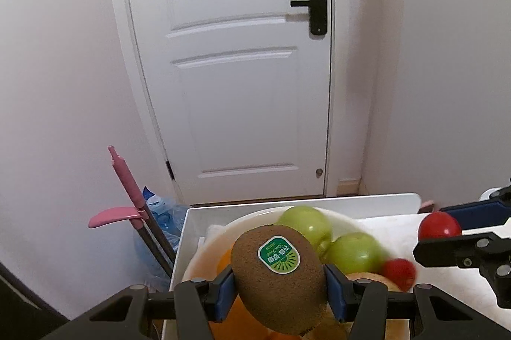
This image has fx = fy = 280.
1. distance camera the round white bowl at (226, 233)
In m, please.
approx. 0.265 metres
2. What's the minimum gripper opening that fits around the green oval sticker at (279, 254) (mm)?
approx. 20 millimetres
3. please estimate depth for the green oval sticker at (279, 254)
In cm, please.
approx. 12.9 centimetres
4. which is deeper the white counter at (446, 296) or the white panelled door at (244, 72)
the white panelled door
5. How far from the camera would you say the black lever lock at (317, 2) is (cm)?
approx. 78.1 centimetres
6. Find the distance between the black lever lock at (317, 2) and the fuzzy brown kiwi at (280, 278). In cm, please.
approx. 102.3 centimetres
